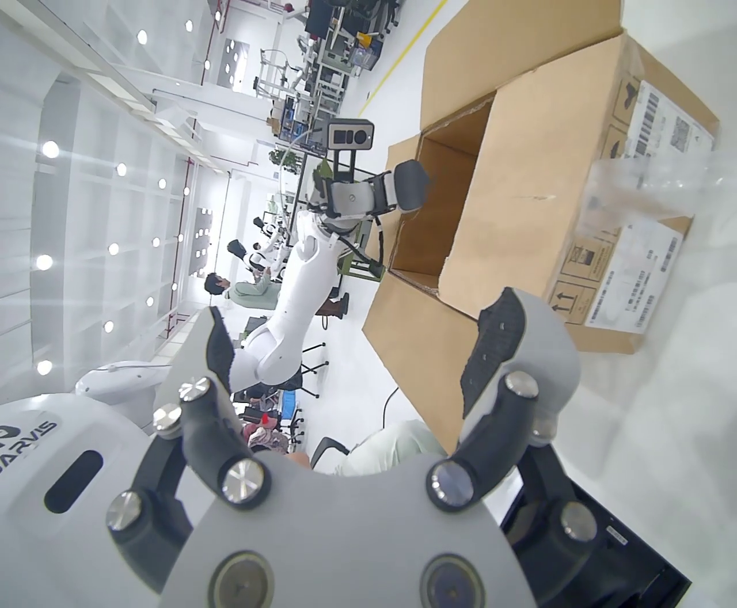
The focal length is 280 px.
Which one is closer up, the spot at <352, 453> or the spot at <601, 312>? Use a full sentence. Comparing how far the spot at <352, 453> and the spot at <601, 312> are from the camera, the nearer is the spot at <601, 312>.
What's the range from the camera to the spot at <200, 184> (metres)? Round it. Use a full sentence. The range from the camera to the spot at <200, 184> is 6.37 m.
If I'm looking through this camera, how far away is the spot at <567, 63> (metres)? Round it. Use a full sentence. The range from the camera to the spot at <567, 63> is 0.19 m.
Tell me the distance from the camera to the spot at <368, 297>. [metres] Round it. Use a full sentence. Along the camera's viewing axis, the spot at <368, 297> is 2.88 m out.
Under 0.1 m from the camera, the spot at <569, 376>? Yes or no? Yes.
